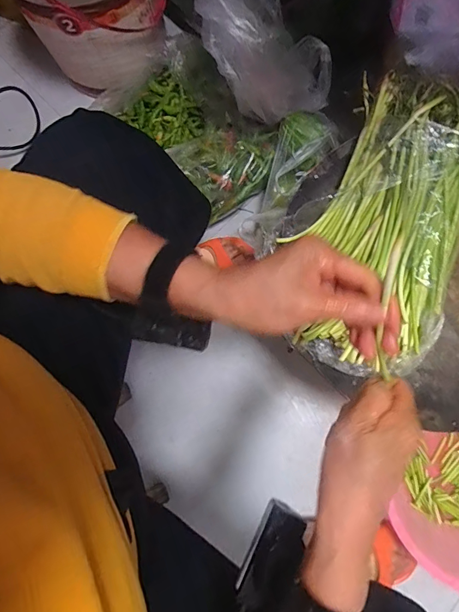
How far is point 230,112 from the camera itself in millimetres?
720

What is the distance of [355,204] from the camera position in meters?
0.488

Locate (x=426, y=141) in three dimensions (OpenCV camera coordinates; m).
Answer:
(0.263, -0.220, 0.462)

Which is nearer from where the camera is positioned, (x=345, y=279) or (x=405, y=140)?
(x=345, y=279)

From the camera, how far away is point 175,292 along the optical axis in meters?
0.294

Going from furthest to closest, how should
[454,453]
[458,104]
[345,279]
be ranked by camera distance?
[454,453]
[458,104]
[345,279]

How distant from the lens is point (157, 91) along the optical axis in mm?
808

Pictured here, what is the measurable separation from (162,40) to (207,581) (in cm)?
91.9

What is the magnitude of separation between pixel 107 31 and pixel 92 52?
84 millimetres

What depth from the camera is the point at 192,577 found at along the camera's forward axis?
43.2cm

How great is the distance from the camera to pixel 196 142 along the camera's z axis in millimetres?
728

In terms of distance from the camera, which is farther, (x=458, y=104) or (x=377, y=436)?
(x=458, y=104)

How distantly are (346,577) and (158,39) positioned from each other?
918mm

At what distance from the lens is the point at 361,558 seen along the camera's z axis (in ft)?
0.918

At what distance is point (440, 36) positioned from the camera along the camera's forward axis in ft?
1.568

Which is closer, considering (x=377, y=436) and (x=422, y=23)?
(x=377, y=436)

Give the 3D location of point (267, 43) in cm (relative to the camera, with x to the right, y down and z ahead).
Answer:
(5.8, -40.1, 52.8)

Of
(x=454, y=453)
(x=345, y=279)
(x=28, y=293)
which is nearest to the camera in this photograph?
(x=345, y=279)

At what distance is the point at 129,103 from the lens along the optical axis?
79.9 cm

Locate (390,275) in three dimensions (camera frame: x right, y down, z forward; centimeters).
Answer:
(20.5, -4.0, 46.4)

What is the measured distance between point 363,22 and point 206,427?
0.971 meters

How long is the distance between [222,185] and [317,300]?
1.773 feet

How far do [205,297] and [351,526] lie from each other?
0.621ft
